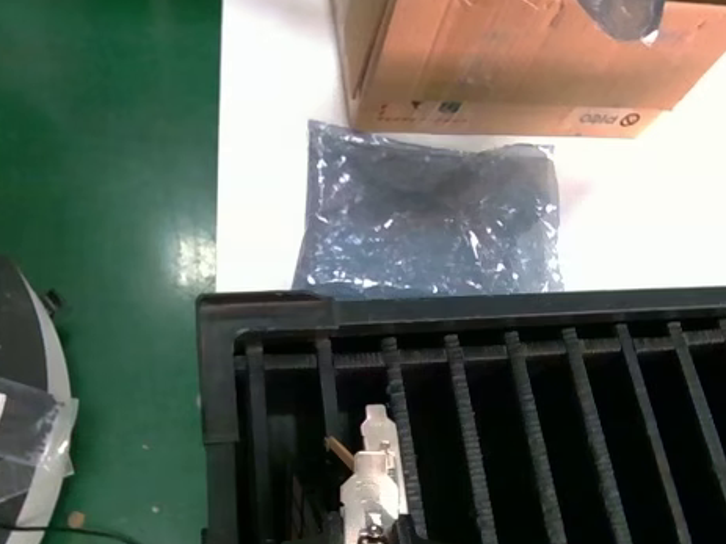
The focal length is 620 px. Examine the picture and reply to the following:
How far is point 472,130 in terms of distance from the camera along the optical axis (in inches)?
23.71

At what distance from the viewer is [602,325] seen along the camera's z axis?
15.53 inches

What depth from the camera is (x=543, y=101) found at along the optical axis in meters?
0.575

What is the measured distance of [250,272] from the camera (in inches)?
19.75

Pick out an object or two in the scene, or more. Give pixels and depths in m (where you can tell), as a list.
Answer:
- graphics card [372, 489]
- black container [566, 395]: 0.387 m
- box [535, 36]: 0.500 m

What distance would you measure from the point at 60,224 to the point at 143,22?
22.39 inches

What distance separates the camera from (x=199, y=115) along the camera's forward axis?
54.17 inches

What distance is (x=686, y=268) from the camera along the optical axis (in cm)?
59.1

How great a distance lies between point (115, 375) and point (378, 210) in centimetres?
75.7

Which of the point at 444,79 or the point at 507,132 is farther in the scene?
the point at 507,132

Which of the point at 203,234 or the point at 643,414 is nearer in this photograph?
the point at 643,414

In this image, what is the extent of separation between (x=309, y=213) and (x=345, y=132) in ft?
0.304

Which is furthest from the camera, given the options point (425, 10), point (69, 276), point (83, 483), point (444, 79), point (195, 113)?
point (195, 113)

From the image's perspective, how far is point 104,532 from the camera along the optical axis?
0.960 metres

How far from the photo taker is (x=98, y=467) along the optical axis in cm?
100.7

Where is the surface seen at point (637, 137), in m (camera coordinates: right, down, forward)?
(0.284, -0.139, 0.656)

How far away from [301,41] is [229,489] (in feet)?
1.537

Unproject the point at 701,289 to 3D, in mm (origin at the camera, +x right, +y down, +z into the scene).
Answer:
(215, 11, 399)
